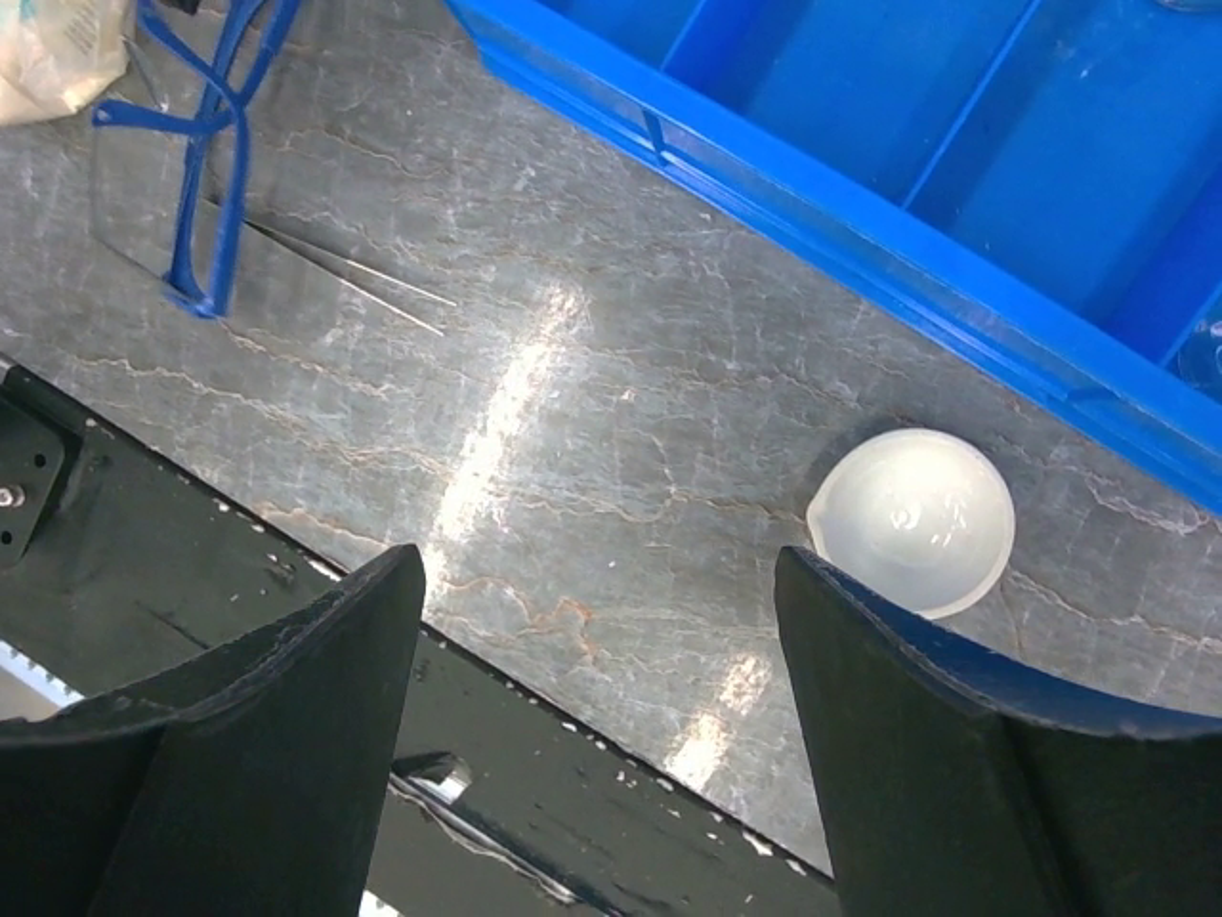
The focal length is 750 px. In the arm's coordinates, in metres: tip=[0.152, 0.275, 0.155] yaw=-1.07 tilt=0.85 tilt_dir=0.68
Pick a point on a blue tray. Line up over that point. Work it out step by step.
Blue tray: at (999, 167)
Spot straight below the gripper: (673, 503)
Offset right in the image: about 0.115 m
Offset up in the image: about 0.119 m
Image right, in the arm's axes = (cos(yaw), sin(yaw)) = (cos(-1.07), sin(-1.07)) = (0.480, -0.877)
Image up, in the arm's axes = (-sin(yaw), cos(yaw)) = (0.877, 0.480)
Move = offset right * image right + offset up * image up = 0.115 * (0.480, -0.877) + 0.119 * (0.877, 0.480) = (0.160, -0.044) m
Goal = tip + move = (0.152, 0.275) + (0.160, -0.044) = (0.312, 0.231) m
Length of the move = sqrt(0.160^2 + (-0.044)^2) = 0.166 m
Lined up already (within 0.02 m)? 0.166 >= 0.02, so no
